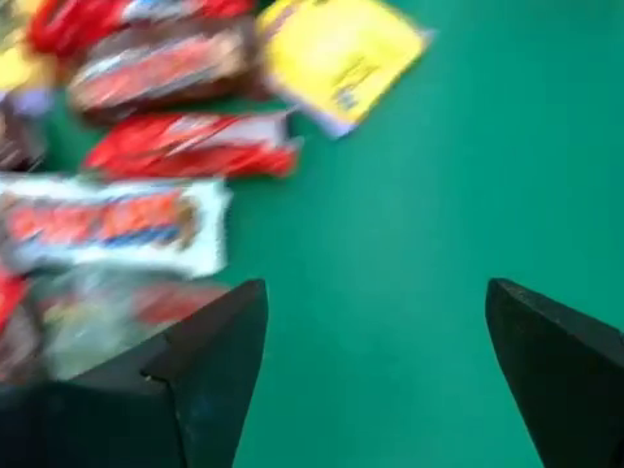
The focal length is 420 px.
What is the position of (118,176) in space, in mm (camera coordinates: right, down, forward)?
(-83, -25, 187)

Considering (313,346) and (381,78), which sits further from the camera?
(381,78)

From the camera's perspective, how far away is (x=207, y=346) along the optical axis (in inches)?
2.82

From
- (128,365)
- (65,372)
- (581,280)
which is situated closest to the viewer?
(128,365)

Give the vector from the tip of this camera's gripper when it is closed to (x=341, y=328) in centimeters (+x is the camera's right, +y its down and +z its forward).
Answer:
(-0.4, 2.4, 8.0)

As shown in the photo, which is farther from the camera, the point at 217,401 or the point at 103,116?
the point at 103,116

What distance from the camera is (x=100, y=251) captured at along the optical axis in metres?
0.179

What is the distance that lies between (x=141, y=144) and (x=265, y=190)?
58 mm

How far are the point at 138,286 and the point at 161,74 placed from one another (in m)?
0.093

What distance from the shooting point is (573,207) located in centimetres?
20.6

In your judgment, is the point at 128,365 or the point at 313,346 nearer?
the point at 128,365

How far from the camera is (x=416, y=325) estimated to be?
0.620 ft

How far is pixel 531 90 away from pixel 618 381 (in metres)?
0.204

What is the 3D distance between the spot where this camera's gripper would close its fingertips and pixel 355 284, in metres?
0.085

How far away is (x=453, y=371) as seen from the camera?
184mm

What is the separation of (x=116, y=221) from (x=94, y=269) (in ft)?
0.072

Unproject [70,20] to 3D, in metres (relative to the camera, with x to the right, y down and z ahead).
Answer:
(-0.112, -0.100, 0.202)

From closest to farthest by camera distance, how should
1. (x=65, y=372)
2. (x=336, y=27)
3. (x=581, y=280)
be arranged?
(x=65, y=372)
(x=581, y=280)
(x=336, y=27)

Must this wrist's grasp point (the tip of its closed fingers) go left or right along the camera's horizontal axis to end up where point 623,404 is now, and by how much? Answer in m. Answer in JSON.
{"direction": "right", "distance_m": 0.030}

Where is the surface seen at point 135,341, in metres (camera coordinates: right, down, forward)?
(-0.072, 0.044, 0.178)

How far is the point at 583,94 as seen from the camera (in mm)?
224

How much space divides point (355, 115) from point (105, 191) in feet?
0.393

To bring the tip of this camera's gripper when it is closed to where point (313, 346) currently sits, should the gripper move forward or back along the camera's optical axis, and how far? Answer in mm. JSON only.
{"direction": "forward", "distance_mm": 77}

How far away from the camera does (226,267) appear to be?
194 millimetres

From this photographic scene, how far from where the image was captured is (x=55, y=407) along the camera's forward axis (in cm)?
3.9

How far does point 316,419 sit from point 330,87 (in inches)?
6.13

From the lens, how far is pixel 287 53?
0.703 feet
